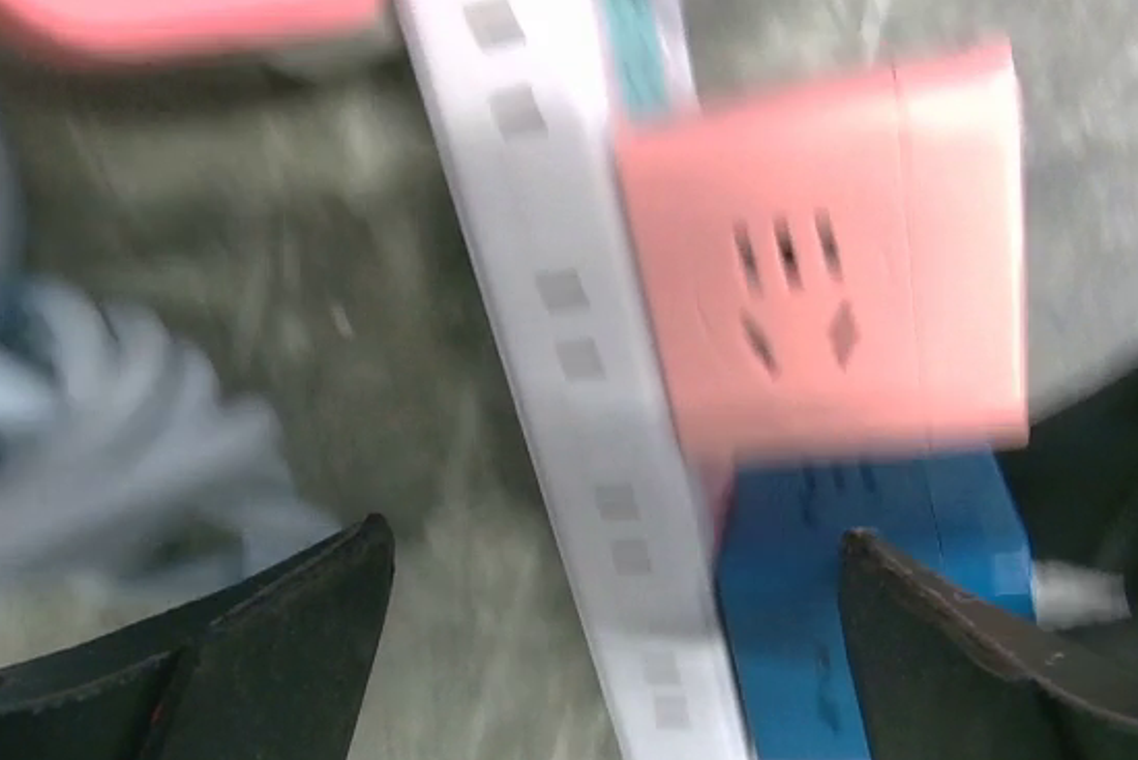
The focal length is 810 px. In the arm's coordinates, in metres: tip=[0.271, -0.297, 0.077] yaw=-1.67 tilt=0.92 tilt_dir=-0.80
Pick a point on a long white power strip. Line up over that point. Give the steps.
Long white power strip: pixel (503, 23)
Where the gripper would land: (587, 533)
Gap right in the image ≈ -0.019 m
Gap up in the image ≈ 0.084 m
Image right, in the arm's axes = (cos(yaw), sin(yaw)) = (cos(-1.67), sin(-1.67)) = (-0.099, -0.995)
Image up, in the arm's axes = (-sin(yaw), cos(yaw)) = (0.995, -0.099)
Move = gap right × image right + gap up × image up = -0.019 × (-0.099, -0.995) + 0.084 × (0.995, -0.099) = (0.085, 0.011) m
Goal = tip + move = (0.271, -0.297) + (0.085, 0.011) = (0.356, -0.286) m
Distance to move = √(0.085² + 0.011²) = 0.086 m
Lined up to begin with (within 0.02 m)? 0.086 ≥ 0.02, so no
